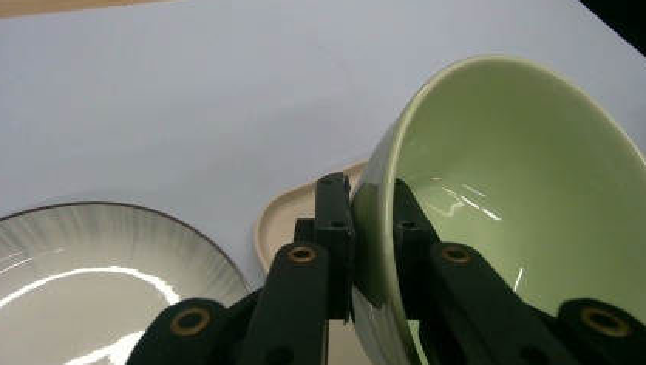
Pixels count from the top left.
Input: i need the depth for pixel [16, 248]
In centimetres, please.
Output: 16.9 centimetres, roughly.
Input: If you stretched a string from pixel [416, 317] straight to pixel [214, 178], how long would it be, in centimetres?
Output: Just about 18.5 centimetres.
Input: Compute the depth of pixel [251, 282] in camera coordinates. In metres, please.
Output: Looks like 0.200 metres.
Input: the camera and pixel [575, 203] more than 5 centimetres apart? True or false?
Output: True.
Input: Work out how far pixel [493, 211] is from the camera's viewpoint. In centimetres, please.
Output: Depth: 14.6 centimetres.
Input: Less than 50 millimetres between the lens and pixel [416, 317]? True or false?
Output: False.
